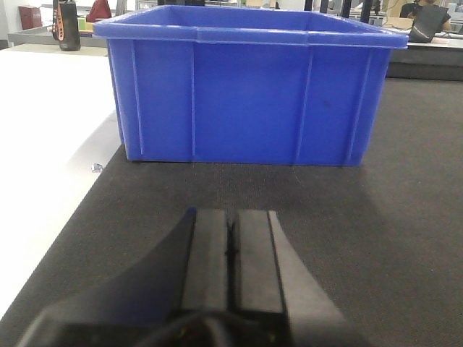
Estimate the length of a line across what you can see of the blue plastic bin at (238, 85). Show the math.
Real span ≈ 32.1 cm
Opposite edges: (112, 81), (381, 90)
Span in the image = √((381 - 112)² + (90 - 81)²) = 269 px
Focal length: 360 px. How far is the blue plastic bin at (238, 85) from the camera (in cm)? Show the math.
Depth = focal length · real span / span in the image = 360 · 32.1 / 269 = 43.0 cm
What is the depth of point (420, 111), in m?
0.72
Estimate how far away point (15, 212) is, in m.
0.41
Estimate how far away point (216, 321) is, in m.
0.07
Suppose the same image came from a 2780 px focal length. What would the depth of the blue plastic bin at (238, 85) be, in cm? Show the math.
Depth = focal length · real span / span in the image = 2780 · 32.1 / 269 = 331.7 cm
